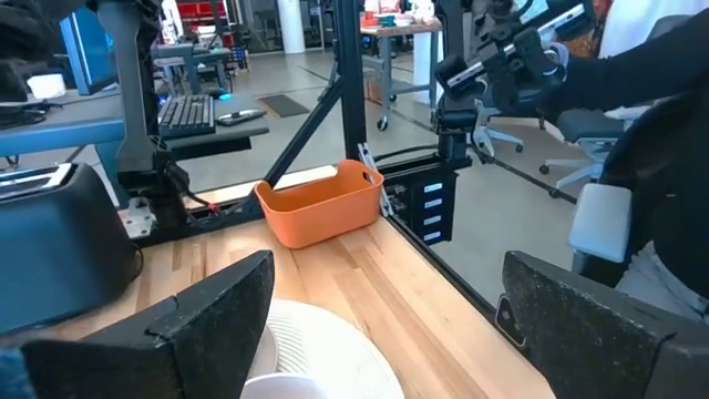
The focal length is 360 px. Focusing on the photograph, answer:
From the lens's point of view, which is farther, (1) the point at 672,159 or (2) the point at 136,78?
(1) the point at 672,159

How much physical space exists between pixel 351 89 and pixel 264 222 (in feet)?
0.957

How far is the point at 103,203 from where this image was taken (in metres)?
0.485

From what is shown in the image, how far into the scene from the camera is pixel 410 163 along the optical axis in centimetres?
82.2

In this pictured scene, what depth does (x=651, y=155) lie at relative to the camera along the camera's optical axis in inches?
31.86

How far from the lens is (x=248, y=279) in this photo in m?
0.087

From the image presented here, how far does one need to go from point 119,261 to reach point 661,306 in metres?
0.899

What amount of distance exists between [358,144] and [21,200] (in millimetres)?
495

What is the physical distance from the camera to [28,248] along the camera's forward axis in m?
0.413

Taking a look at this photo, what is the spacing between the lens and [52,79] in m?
1.164

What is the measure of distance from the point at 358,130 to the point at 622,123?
2.251 meters

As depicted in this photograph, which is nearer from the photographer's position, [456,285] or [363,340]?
[363,340]

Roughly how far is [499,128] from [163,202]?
11.918 feet

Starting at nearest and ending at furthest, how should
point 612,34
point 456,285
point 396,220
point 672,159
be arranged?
point 456,285 < point 396,220 < point 672,159 < point 612,34

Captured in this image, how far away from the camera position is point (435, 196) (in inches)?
32.10

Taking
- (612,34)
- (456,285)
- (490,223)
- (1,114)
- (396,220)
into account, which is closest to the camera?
(456,285)

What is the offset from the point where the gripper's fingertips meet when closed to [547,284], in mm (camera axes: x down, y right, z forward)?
(0, 35, -24)

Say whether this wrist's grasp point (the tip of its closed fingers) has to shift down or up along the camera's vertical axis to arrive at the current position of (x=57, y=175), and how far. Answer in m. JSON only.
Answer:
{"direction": "up", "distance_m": 0.054}

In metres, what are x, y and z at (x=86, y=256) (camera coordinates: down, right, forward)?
(0.068, -0.343, 0.450)

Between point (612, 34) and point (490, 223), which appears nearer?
point (490, 223)

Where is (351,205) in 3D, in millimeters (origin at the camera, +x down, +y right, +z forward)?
(4, -9, 586)

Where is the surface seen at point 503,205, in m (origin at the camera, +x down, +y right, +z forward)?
(0.017, 0.950, 2.330)

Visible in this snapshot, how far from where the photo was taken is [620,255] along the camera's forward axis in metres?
0.653

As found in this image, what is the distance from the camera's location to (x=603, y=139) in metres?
2.193

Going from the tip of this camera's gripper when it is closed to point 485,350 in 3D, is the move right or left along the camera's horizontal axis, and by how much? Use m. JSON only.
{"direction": "right", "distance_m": 0.131}

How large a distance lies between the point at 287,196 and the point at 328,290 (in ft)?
0.785

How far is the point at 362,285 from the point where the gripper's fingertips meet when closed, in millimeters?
402
